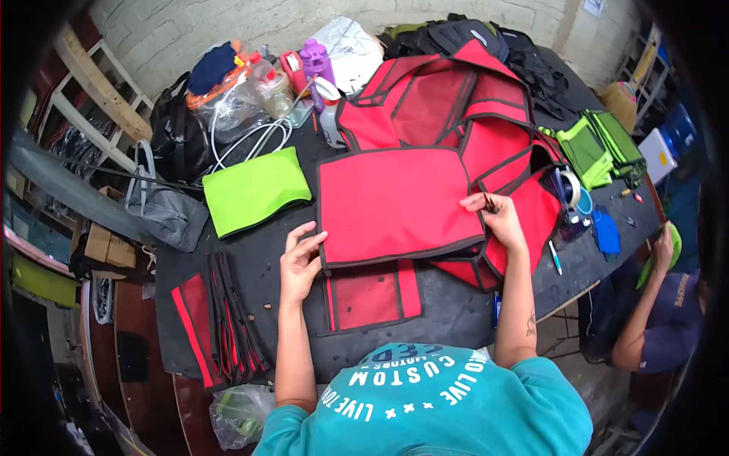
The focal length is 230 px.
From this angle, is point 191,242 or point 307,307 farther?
point 191,242

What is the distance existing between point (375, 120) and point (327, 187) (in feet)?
0.689

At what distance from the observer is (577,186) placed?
349 millimetres

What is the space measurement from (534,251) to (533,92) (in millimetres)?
626

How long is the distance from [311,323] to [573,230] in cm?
60.6

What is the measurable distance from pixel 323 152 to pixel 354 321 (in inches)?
16.42

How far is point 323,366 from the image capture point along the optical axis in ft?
1.343

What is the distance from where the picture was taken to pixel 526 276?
0.315 meters

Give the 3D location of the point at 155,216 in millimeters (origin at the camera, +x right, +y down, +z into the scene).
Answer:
(-482, -24, 393)

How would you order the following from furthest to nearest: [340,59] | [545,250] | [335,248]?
[340,59] → [545,250] → [335,248]

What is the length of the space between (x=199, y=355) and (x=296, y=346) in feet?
0.948

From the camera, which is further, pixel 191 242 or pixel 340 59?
pixel 340 59

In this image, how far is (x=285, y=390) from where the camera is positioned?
1.032 ft

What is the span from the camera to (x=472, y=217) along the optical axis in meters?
0.370

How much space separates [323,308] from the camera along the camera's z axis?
0.448 metres

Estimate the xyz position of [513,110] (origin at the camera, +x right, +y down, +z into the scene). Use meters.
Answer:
(0.320, -0.242, 0.365)

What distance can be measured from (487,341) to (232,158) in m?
0.836

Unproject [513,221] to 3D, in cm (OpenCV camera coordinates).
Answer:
(25.6, -0.8, 32.9)

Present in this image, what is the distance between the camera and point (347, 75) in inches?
24.18

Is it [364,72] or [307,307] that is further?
[364,72]

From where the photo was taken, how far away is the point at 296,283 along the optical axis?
36.0cm

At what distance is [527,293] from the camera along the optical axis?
310 mm

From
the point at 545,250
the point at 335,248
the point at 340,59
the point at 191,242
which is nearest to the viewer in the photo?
the point at 335,248
